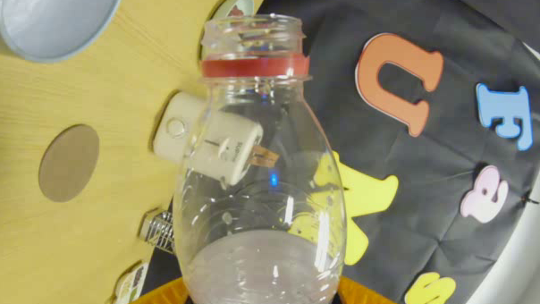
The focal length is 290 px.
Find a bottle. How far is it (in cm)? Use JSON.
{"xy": [259, 200], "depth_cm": 8.6}
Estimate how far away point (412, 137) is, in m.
0.841
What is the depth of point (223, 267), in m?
0.090
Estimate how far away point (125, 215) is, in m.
0.555
